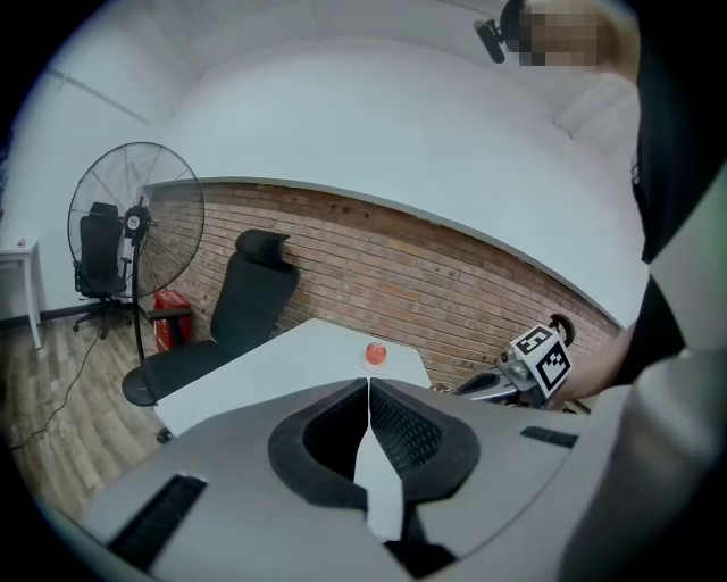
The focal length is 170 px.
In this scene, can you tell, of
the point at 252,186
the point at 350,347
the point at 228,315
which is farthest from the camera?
the point at 252,186

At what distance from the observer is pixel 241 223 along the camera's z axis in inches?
35.72

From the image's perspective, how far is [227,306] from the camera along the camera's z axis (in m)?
0.784

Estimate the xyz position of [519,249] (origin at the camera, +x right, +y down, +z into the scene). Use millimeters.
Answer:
(795, -226, 707)

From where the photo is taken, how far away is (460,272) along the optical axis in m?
0.864

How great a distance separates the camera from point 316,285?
915mm

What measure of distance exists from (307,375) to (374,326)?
1.678 feet

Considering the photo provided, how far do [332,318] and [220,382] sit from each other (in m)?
0.645

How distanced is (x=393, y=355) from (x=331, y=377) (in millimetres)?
353

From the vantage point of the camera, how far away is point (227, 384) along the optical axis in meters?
0.307

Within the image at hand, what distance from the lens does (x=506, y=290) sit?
33.72 inches

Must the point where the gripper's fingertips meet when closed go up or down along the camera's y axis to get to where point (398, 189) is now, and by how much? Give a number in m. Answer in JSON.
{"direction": "up", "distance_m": 0.532}

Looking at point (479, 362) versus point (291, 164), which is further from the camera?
point (479, 362)

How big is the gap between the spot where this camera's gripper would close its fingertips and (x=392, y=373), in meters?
0.546

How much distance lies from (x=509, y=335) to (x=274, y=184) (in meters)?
1.686

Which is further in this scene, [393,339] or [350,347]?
[393,339]

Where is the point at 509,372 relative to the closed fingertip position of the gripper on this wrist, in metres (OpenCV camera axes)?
(0.212, 0.070, 0.096)

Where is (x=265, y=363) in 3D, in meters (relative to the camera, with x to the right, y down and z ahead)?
(-0.298, 0.207, 0.439)

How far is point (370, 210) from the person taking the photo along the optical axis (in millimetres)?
861

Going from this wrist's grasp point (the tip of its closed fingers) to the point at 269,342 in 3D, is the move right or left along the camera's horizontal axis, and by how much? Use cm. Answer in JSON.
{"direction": "left", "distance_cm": 35.3}

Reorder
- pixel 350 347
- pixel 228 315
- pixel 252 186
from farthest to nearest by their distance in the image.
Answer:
pixel 252 186 → pixel 228 315 → pixel 350 347

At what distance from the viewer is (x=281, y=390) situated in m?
0.364

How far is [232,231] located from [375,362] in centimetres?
116.3

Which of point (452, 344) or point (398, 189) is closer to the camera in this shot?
point (398, 189)

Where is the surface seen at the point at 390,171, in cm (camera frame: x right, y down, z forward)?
(10.9, -57.4, 70.6)

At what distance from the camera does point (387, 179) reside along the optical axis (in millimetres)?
713

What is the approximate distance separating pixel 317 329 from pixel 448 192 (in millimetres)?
904
